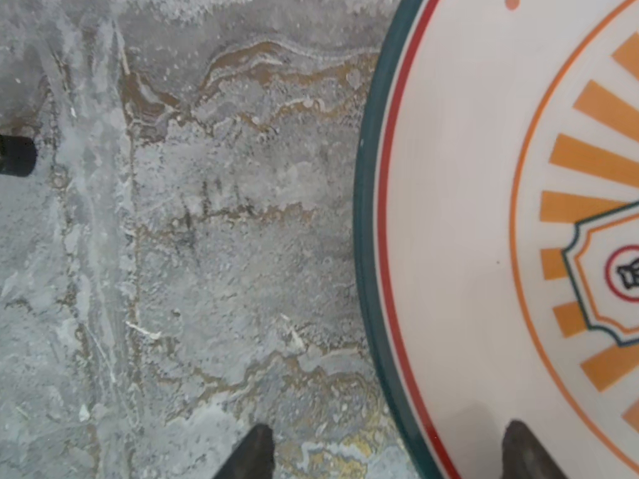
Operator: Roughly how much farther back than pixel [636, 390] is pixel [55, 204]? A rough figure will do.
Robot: Around 10cm
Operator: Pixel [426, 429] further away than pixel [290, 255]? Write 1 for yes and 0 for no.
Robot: 0
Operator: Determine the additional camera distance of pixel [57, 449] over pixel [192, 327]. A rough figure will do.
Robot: Around 4cm
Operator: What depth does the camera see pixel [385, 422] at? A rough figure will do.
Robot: Around 13cm
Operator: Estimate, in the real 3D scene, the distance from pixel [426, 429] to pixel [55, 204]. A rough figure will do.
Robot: Around 17cm
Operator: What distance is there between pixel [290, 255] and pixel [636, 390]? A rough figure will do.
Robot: Around 10cm
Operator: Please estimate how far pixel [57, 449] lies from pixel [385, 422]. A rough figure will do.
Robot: Around 15cm
